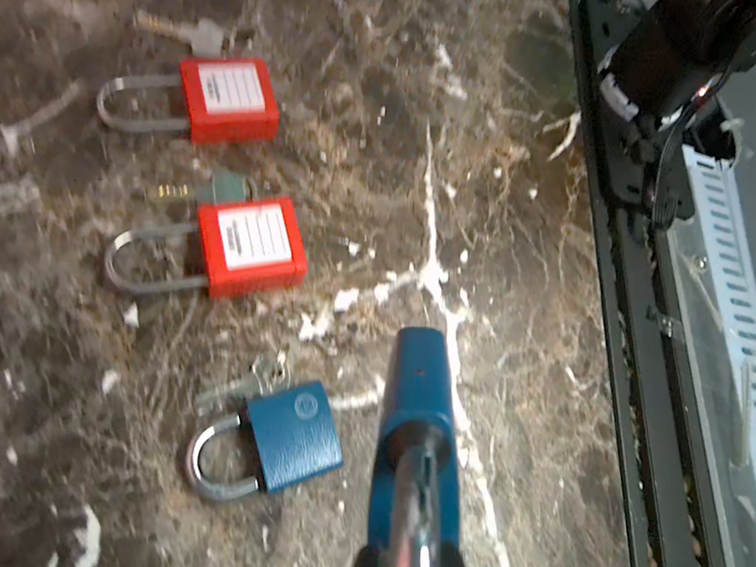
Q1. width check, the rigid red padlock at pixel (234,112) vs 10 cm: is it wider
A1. no

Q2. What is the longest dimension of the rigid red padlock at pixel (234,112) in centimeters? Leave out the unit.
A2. 9.2

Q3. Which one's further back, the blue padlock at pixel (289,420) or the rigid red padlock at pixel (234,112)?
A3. rigid red padlock

